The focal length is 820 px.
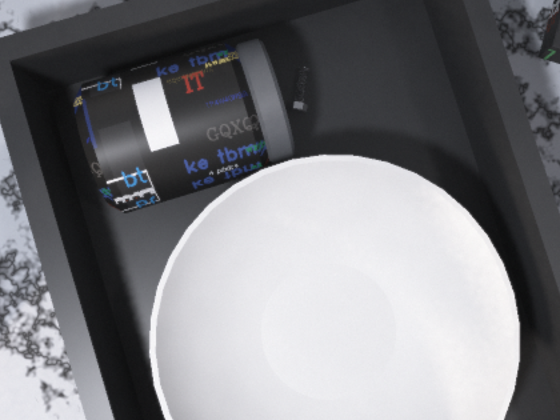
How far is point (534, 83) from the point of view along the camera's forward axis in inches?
19.77

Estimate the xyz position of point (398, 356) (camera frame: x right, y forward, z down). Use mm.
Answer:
(69, 481, 86)

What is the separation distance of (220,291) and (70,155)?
0.12 meters

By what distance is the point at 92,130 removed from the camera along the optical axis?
1.375 ft

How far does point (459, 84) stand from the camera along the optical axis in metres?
0.48

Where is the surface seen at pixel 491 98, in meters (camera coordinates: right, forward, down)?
(0.112, 0.431, -0.059)

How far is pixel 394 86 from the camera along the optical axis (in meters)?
0.50

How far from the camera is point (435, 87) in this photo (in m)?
0.50

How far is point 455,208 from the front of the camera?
43.3 cm

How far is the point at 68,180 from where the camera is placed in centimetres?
47.7

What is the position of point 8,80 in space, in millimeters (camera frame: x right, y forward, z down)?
(-138, 423, -66)

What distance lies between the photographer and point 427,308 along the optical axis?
478 mm

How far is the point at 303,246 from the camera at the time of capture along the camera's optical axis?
48.4 cm
